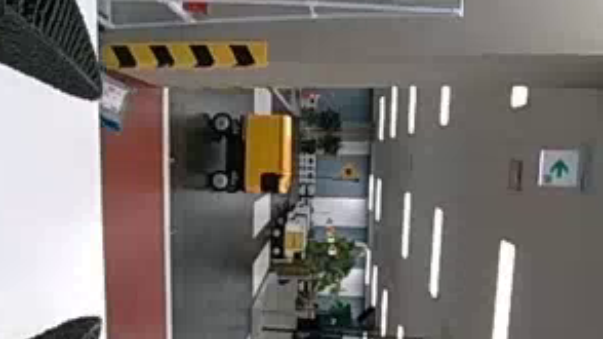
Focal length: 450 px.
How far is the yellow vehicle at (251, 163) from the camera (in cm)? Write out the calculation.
True span ≈ 70.0 cm
Edges: (251, 116), (251, 192)
Apparent span = 192 − 116 = 76 px
Depth = focal length × true span ÷ apparent span = 450 × 70.0 ÷ 76 = 414.5 cm
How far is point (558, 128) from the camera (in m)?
3.105
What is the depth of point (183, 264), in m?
3.563
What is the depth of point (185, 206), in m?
3.563
